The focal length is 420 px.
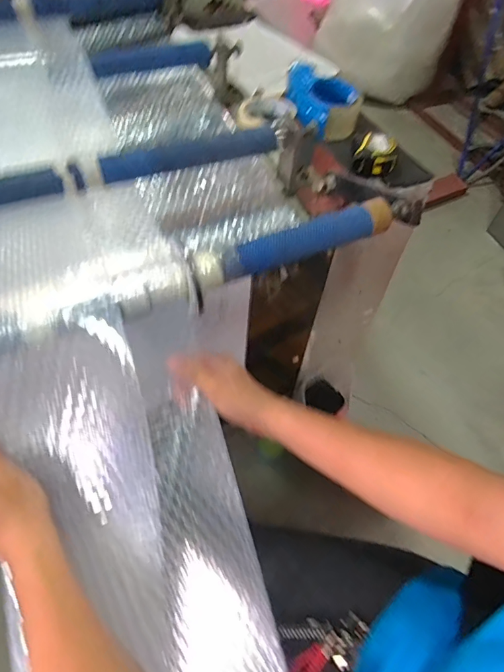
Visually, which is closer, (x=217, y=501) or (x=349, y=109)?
(x=217, y=501)

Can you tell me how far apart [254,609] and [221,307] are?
0.396 meters

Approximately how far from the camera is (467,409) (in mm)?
1233

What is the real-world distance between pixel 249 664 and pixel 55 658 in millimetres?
166

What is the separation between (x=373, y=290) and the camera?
0.856 metres

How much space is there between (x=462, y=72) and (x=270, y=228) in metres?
2.394

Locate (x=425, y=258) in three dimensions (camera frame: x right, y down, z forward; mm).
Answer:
(663, -297, 1617)

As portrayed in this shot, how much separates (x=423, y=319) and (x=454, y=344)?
0.146 m

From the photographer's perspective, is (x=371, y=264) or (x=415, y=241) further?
(x=415, y=241)

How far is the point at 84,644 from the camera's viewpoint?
278 millimetres

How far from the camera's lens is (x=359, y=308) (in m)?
0.886

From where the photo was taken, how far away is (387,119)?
2114 millimetres

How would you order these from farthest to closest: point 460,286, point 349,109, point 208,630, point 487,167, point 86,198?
point 487,167 → point 460,286 → point 349,109 → point 86,198 → point 208,630

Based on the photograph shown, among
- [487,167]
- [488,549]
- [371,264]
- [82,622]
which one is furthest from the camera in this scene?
[487,167]

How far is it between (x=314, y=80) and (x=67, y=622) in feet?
2.526

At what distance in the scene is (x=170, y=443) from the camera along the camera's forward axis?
431 mm

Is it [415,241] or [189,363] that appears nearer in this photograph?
[189,363]

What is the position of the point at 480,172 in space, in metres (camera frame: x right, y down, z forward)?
(1.092, -0.782, 2.024)

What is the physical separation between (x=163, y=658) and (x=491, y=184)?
206.2 centimetres

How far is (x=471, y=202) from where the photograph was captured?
1777mm

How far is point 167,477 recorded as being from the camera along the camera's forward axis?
1.393ft

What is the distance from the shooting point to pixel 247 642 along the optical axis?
1.173 feet

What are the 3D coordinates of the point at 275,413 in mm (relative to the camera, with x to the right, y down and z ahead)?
(23, 77, 423)
